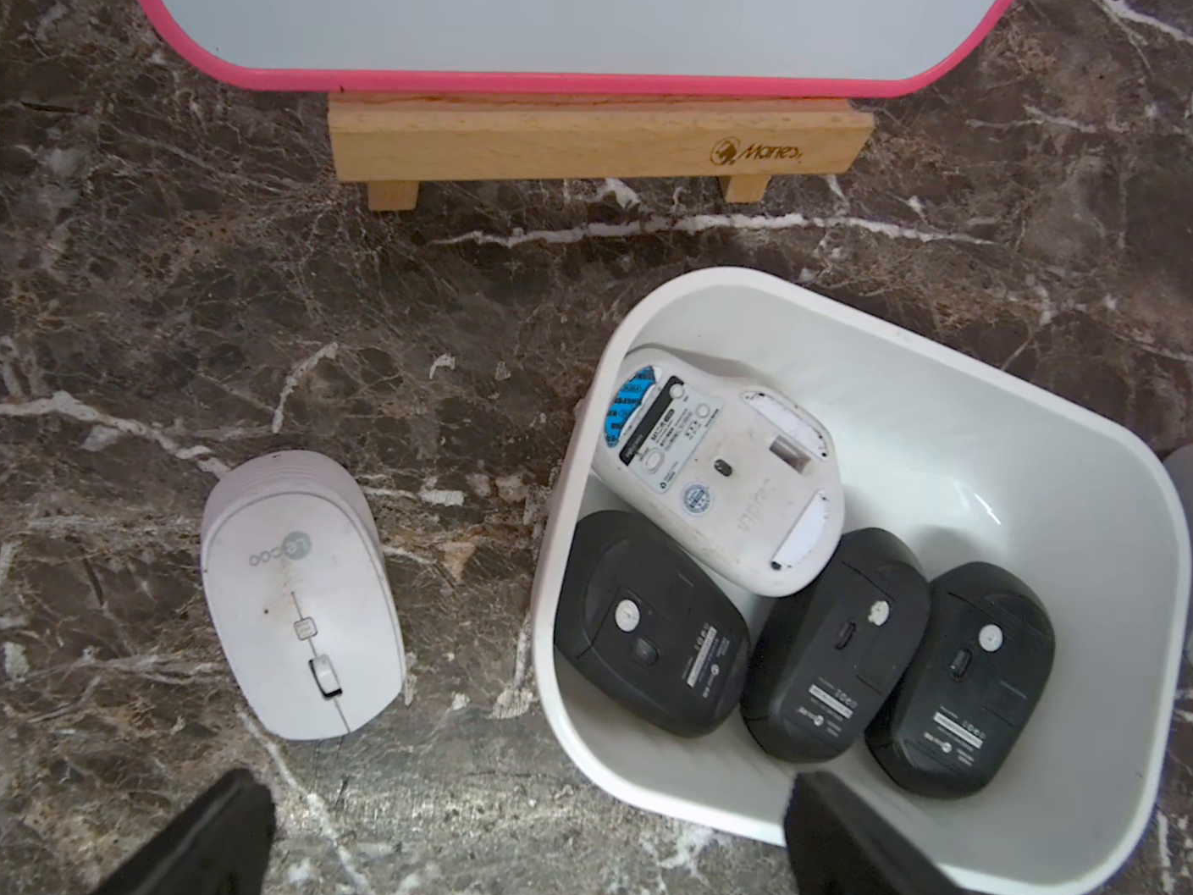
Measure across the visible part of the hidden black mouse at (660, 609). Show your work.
True size ≈ 5.8 cm
Edge pixels: (594, 683), (700, 566)
Size in pixels = √((700 − 594)² + (683 − 566)²) = 158 px
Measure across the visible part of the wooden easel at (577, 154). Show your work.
True size ≈ 18.6 cm
Edge pixels: (332, 152), (856, 157)
Size in pixels = √((856 − 332)² + (157 − 152)²) = 524 px
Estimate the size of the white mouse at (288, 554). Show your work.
True size ≈ 9.7 cm
Edge pixels: (266, 456), (331, 736)
Size in pixels = √((331 − 266)² + (736 − 456)²) = 287 px
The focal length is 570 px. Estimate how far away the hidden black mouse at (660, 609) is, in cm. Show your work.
Distance from the camera = focal length × true size / size in pixels = 570 × 5.8 / 158 = 20.9 cm
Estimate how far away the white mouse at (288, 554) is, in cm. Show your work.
Distance from the camera = focal length × true size / size in pixels = 570 × 9.7 / 287 = 19.3 cm
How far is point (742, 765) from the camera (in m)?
0.219
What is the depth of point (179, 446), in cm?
21.2
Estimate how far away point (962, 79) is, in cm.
28.3
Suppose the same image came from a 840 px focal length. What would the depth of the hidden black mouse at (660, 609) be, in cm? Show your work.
Distance from the camera = focal length × true size / size in pixels = 840 × 5.8 / 158 = 30.8 cm
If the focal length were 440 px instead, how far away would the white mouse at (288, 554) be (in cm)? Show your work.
Distance from the camera = focal length × true size / size in pixels = 440 × 9.7 / 287 = 14.9 cm
